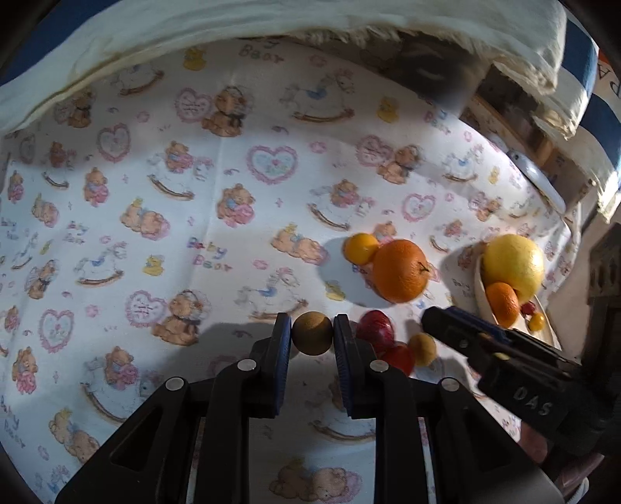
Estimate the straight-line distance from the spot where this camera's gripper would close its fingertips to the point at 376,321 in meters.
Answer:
0.04

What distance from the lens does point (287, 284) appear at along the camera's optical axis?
6.55 inches

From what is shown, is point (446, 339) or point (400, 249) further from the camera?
point (400, 249)

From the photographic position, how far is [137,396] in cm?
8.4

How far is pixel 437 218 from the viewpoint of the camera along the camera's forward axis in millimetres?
208

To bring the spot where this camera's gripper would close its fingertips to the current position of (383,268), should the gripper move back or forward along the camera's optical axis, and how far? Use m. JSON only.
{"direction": "forward", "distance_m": 0.034}

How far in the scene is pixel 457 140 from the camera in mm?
147

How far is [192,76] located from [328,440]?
9.06 inches

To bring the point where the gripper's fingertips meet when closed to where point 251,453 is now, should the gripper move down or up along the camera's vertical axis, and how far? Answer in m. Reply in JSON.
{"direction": "down", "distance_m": 0.061}

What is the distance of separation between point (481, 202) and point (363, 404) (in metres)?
0.23

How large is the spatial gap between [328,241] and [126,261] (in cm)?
16.3

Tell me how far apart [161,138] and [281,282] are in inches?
5.45

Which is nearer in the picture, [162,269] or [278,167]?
[162,269]

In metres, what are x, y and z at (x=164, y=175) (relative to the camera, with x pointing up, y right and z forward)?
(0.064, -0.110, 0.149)

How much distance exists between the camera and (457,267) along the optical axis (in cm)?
24.8

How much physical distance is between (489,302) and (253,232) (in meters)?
0.23

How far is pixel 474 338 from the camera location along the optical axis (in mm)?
102

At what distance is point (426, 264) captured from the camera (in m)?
0.17

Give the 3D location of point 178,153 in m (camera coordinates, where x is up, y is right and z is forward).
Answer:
(0.076, -0.095, 0.142)

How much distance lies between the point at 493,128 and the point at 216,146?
382mm

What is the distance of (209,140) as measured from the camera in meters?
0.14

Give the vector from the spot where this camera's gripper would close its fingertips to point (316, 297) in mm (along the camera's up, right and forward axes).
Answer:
(7, 5, 36)

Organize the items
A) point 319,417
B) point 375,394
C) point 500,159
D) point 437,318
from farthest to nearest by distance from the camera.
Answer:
point 500,159
point 437,318
point 319,417
point 375,394

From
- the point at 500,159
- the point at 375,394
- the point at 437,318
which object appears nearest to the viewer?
the point at 375,394

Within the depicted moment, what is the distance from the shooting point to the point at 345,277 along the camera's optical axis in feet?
0.61

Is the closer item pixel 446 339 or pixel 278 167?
pixel 446 339

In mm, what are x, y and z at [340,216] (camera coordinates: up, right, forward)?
(35, 26, 196)
